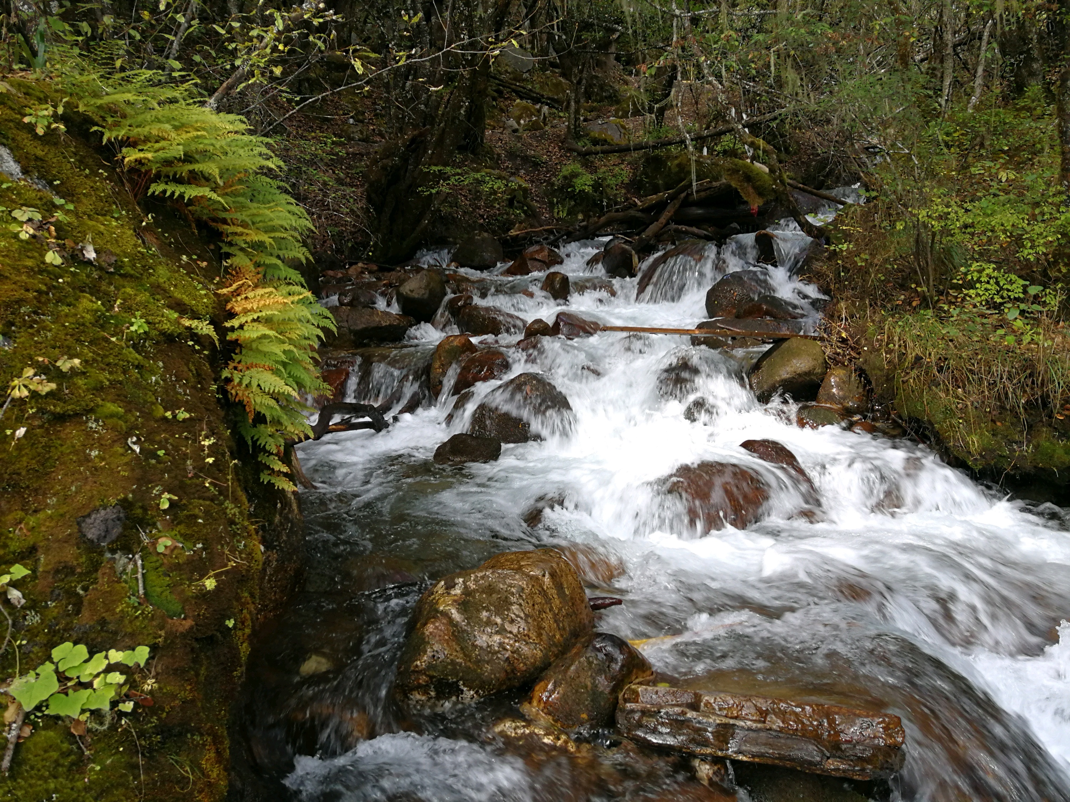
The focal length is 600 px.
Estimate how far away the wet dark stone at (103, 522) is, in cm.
230.5
